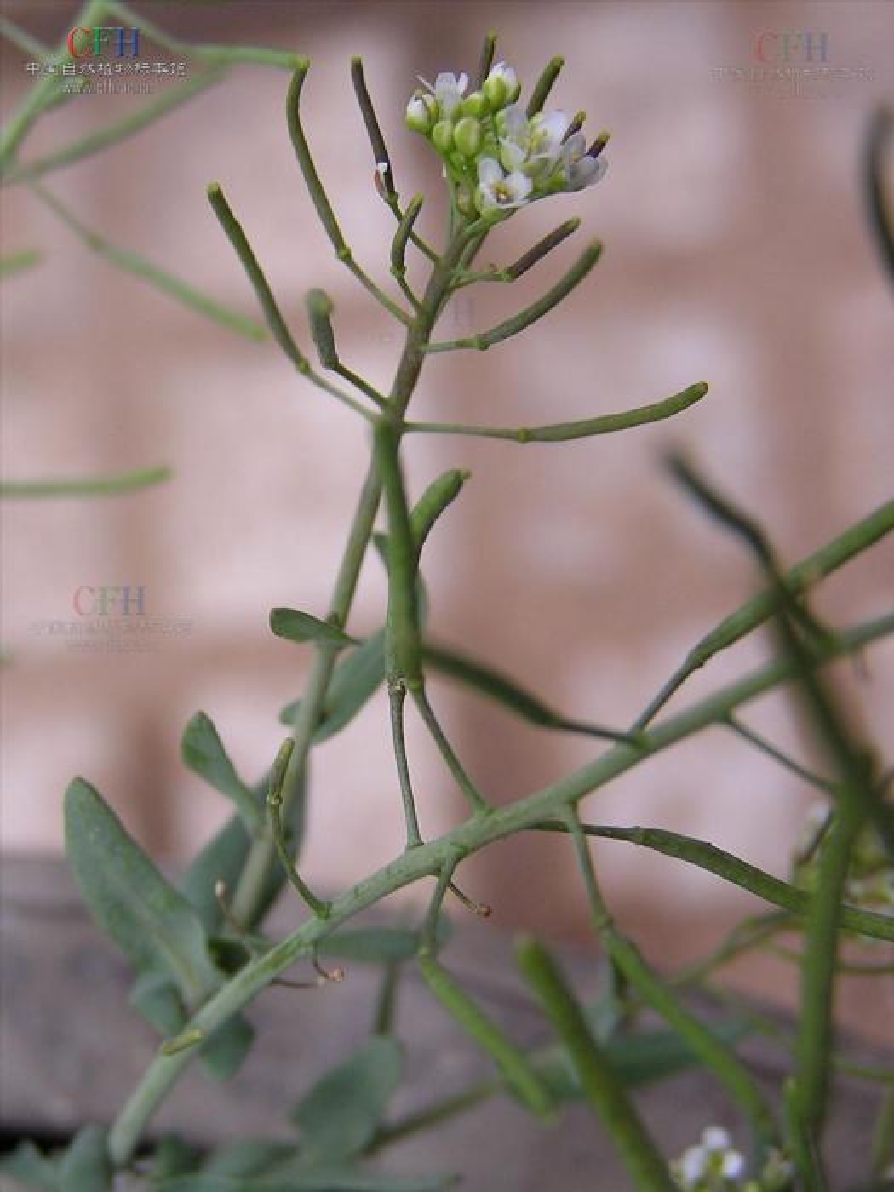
[request] Between the narrow elongated leaf near x=307, y=1182 and the flower cluster near x=501, y=143, what's closest to the camera?
[reply] the flower cluster
[request] In this picture, how far from the camera is the flowering plant stem near x=450, y=847? Roughly is fine.
[reply] 13 centimetres
